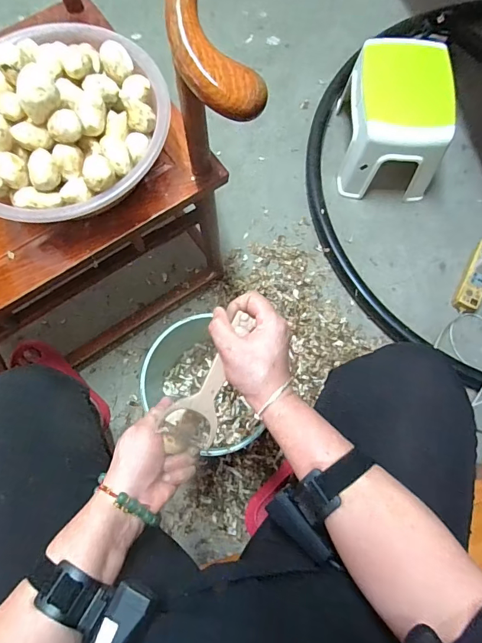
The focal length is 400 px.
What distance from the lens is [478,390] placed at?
89.0 cm

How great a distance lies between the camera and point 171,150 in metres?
0.614

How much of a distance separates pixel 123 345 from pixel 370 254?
642 millimetres

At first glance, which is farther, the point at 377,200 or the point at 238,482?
the point at 377,200

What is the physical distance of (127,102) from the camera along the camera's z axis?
1.740 ft

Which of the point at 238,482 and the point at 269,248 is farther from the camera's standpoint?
the point at 269,248

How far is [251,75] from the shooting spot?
39.6 cm

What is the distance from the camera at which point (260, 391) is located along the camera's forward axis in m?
0.373

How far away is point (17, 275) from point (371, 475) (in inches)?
20.56

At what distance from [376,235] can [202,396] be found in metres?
0.796

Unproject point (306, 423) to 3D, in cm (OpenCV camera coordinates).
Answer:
(5.9, 9.1, 35.9)

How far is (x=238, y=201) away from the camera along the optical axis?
104.5 centimetres

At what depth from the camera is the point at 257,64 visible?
1.190 meters

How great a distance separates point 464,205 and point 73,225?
95.7 cm

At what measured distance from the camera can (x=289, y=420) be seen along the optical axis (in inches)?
14.16

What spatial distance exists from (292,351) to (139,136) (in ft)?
1.833

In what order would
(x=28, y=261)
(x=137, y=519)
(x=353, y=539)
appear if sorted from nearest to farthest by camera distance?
(x=353, y=539)
(x=137, y=519)
(x=28, y=261)

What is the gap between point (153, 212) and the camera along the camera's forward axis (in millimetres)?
601

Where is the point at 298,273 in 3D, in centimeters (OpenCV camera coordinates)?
(13.9, -11.6, 98.7)

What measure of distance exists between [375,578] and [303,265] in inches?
30.17

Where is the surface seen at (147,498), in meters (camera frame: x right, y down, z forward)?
(-0.088, 0.168, 0.374)

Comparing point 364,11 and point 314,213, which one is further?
point 364,11

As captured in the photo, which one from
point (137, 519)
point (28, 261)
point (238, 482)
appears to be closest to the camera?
point (137, 519)
